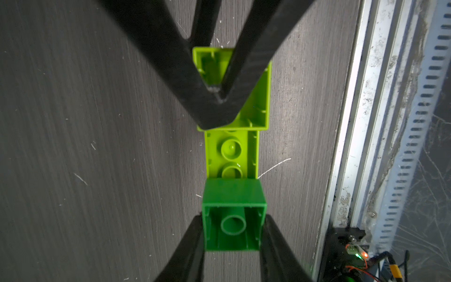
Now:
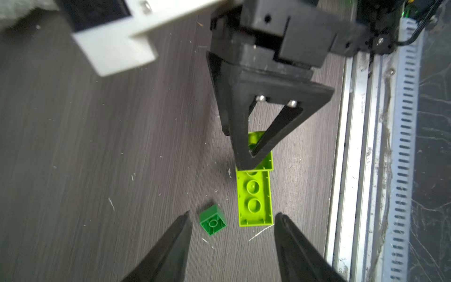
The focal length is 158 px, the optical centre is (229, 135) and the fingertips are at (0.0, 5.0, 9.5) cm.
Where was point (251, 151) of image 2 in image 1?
[217, 89]
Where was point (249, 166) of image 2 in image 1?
[220, 119]
